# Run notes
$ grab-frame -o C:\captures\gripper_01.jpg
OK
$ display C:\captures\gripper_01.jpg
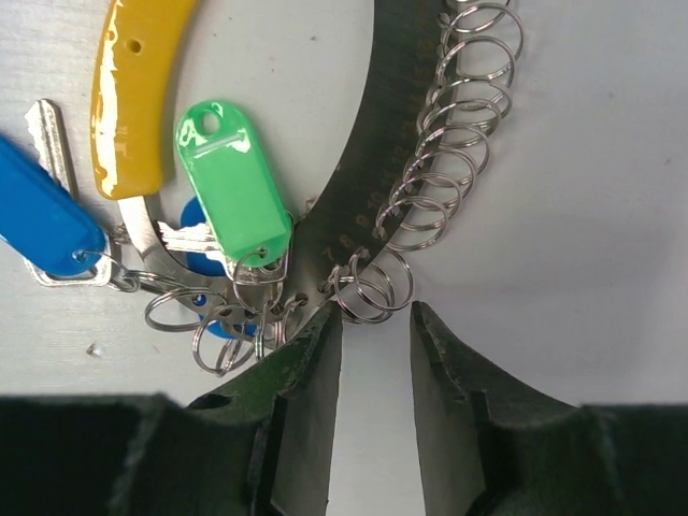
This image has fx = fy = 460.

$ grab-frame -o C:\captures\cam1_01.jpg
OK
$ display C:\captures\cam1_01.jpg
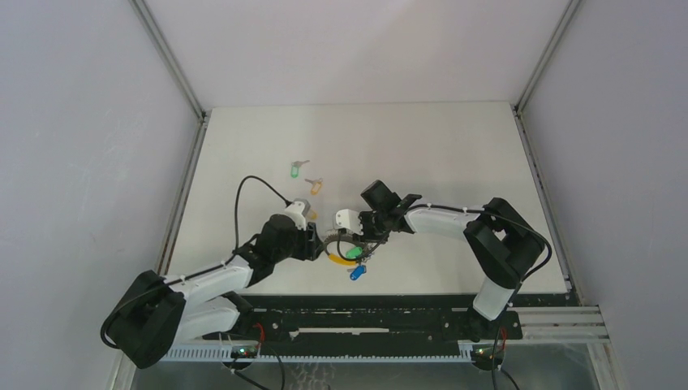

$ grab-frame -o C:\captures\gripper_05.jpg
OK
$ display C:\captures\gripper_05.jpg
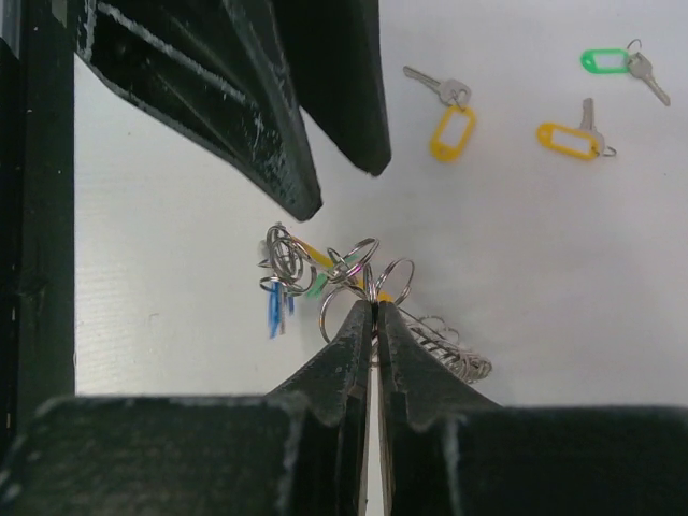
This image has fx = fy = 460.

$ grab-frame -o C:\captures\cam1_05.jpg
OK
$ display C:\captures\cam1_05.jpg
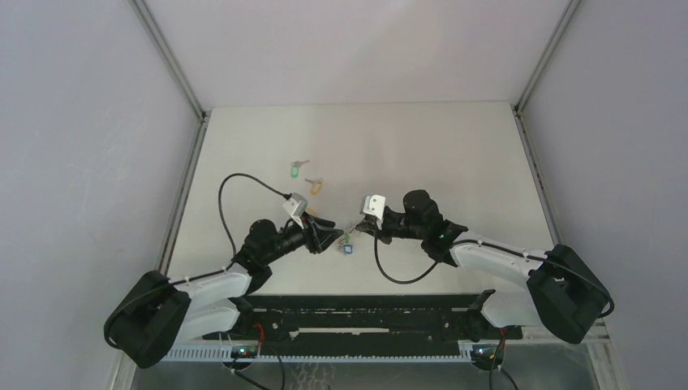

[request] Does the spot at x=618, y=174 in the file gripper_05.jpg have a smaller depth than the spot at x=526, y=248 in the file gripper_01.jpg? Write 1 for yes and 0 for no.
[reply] 0
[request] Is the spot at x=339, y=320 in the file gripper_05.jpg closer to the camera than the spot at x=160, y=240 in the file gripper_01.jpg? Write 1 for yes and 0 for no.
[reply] 0
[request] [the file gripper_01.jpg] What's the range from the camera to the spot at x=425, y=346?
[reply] approximately 10.4 cm
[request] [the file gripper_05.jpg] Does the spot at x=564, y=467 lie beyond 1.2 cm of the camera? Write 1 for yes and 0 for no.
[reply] 1
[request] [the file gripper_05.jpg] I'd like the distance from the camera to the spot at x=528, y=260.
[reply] approximately 29.7 cm
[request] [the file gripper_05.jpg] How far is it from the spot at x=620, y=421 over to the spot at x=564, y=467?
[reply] approximately 0.6 cm
